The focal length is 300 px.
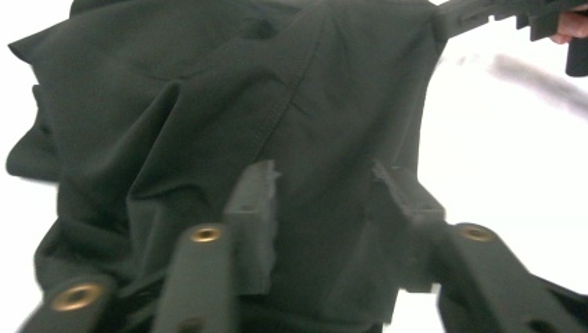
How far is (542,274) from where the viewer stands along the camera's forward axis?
0.170m

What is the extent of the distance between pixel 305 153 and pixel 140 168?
81 millimetres

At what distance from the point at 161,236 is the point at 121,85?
0.091 meters

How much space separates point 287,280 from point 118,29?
0.167 m

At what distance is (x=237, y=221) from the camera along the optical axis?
7.4cm

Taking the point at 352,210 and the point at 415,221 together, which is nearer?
the point at 415,221

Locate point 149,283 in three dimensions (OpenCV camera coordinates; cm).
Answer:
(-3.1, 2.5, 6.3)

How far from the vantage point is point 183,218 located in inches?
4.99

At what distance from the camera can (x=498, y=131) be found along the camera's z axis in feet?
0.779

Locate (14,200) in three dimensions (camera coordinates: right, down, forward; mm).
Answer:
(-121, 15, 129)

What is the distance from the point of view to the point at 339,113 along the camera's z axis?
0.186 m

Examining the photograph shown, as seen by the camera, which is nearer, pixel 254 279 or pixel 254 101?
pixel 254 279

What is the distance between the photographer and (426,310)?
0.440ft

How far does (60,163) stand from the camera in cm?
13.0

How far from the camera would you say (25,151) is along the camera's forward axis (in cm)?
13.1

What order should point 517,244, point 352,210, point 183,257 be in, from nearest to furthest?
point 183,257
point 352,210
point 517,244

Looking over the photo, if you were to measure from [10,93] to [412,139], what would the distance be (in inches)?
9.37

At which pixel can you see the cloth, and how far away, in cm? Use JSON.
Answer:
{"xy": [208, 104], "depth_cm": 16.0}
